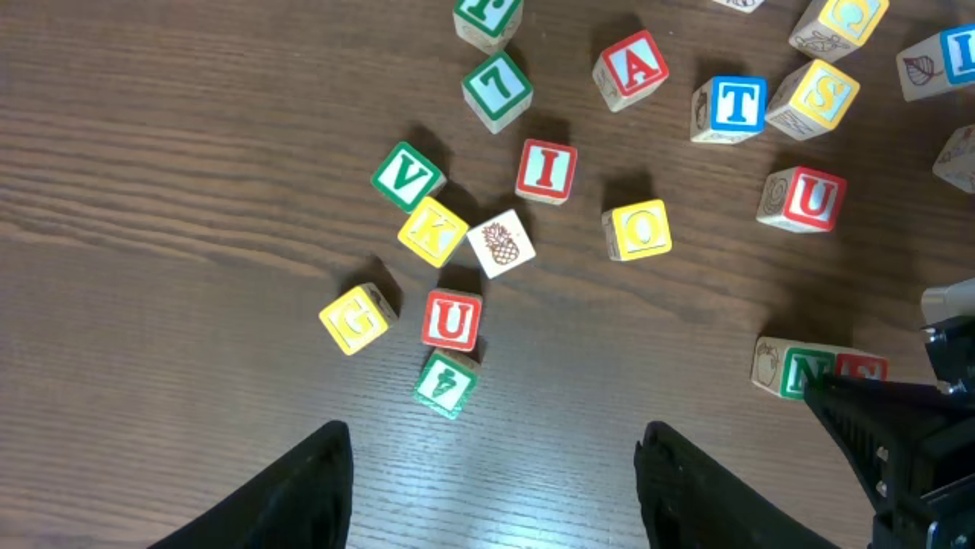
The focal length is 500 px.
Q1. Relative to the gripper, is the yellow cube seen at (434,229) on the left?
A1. Yes.

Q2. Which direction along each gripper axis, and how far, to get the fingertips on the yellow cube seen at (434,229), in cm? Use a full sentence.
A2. The hand-frame displacement from the fingertips to the yellow cube seen at (434,229) is 3.1 centimeters left, 2.8 centimeters down and 19.1 centimeters forward.

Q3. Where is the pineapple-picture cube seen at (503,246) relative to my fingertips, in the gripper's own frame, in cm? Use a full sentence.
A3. Using the gripper's own axes, the move from the fingertips to the pineapple-picture cube seen at (503,246) is 0.7 centimeters right, 3.6 centimeters down and 18.6 centimeters forward.

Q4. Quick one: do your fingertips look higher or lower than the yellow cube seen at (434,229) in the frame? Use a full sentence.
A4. The fingertips are lower in the frame.

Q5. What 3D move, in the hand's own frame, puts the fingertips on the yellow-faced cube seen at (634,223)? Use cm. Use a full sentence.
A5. The fingertips will meet the yellow-faced cube seen at (634,223) after a gripper-frame move of 8.0 centimeters right, 2.4 centimeters down and 19.1 centimeters forward.

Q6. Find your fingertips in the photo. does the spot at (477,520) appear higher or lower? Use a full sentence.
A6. In the photo, the spot at (477,520) appears lower than the fingertips.

